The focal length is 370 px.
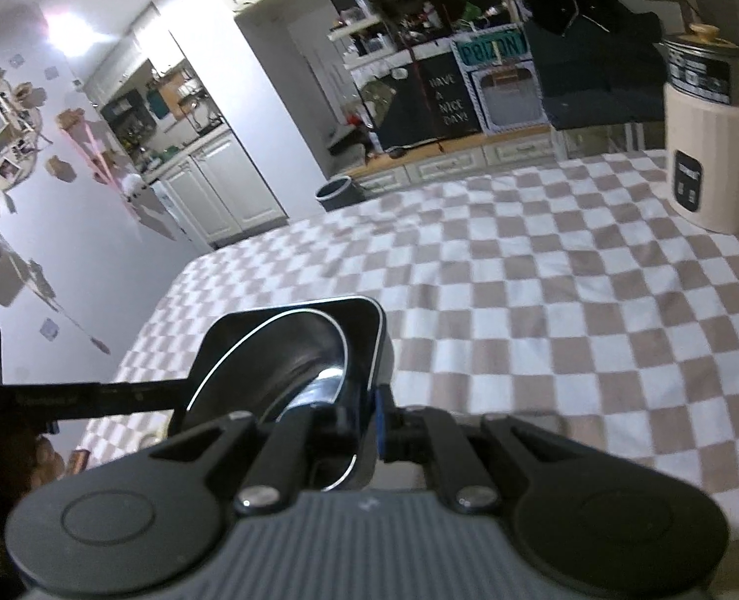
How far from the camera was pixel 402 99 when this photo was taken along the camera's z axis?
1.903 meters

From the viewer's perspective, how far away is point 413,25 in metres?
1.596

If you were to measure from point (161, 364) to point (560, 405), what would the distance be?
0.636 m

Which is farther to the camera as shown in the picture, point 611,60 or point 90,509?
point 611,60

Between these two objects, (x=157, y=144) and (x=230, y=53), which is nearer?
(x=230, y=53)

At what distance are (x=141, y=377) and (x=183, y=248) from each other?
0.873 meters

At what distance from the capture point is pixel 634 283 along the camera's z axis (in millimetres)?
312

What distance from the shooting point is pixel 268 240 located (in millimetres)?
742

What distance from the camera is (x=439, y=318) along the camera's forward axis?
0.402 m

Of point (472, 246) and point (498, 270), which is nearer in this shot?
point (498, 270)

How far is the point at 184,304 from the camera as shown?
0.722 m

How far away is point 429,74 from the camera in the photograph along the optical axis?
1.737m

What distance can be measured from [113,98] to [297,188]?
191.9cm

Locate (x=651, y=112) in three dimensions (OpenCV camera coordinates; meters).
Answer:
(1.330, -0.895, 1.168)

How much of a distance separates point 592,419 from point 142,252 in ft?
4.508

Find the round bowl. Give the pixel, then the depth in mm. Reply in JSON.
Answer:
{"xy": [280, 367], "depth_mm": 200}

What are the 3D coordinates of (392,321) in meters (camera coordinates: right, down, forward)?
(0.027, 0.025, 0.429)

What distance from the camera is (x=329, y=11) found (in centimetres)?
182.9
